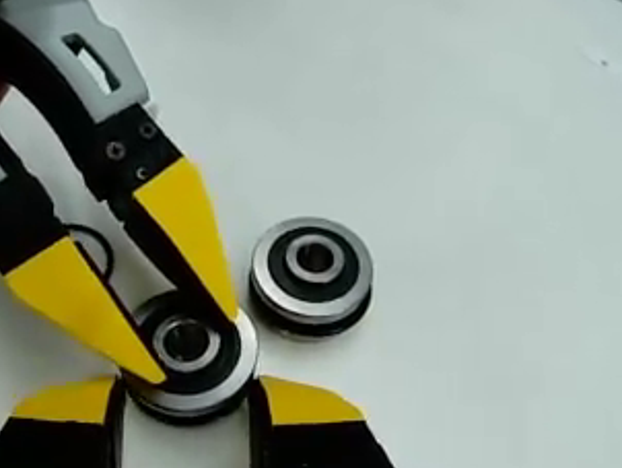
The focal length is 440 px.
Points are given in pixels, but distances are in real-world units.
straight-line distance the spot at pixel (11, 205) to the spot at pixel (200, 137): 12.8 centimetres
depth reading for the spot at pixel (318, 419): 8.9 centimetres
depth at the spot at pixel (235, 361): 12.2 centimetres
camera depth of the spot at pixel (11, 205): 9.1 centimetres
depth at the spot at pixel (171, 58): 26.2 centimetres
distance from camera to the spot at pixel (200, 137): 21.0 centimetres
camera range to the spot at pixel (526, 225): 20.0 centimetres
